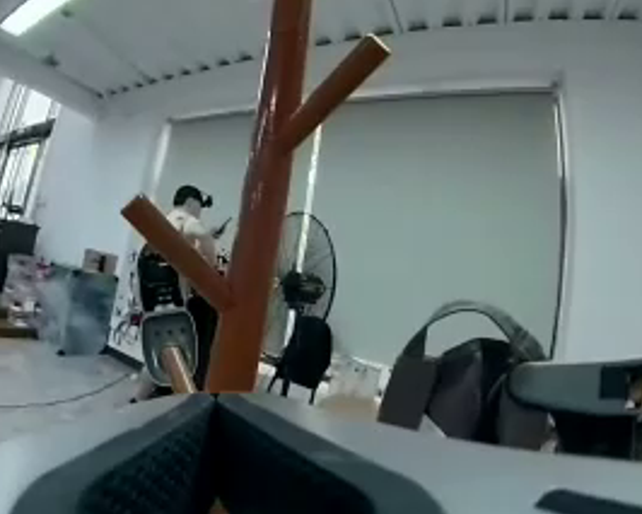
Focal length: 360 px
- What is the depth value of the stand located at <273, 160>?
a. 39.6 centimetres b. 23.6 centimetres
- b
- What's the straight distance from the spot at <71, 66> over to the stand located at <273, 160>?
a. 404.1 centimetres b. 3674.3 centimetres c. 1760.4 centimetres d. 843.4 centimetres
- a
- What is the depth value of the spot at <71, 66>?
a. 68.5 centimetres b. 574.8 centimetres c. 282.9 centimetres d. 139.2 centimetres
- c
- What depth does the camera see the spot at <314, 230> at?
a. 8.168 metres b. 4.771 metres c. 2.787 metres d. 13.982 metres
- c
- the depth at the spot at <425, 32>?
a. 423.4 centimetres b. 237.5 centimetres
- b
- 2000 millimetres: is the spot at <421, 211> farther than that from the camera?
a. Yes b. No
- a
